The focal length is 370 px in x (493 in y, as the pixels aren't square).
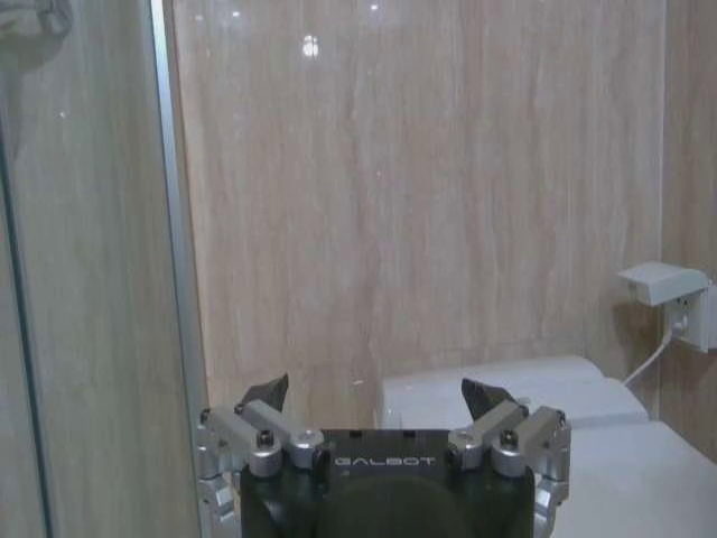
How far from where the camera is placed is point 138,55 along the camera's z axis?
730 millimetres

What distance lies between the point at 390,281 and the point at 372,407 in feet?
0.718

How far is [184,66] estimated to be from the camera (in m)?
0.777

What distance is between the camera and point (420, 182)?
31.53 inches

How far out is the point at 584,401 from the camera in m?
0.579

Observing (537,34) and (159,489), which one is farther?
(537,34)

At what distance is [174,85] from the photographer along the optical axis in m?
0.752

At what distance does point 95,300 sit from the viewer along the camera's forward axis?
74.5cm

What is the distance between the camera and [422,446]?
0.465 ft

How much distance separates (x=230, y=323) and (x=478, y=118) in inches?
25.37

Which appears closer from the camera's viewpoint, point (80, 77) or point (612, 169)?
point (80, 77)

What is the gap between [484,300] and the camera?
83.1 cm

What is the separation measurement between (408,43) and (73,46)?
0.682 metres

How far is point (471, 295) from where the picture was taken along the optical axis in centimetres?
82.8

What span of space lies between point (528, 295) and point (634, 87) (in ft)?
1.383

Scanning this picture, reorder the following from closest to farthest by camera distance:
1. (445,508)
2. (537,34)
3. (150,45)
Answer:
(445,508)
(150,45)
(537,34)

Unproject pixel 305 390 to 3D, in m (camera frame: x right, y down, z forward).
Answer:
(-0.131, 0.194, 0.823)

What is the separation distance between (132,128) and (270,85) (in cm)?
28.2

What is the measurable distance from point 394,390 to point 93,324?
2.038 ft

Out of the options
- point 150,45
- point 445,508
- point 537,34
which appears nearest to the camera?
point 445,508

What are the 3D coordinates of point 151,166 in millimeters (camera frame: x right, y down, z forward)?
(-431, -167, 739)

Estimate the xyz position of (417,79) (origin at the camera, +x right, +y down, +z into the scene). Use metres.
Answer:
(0.117, -0.320, 0.790)
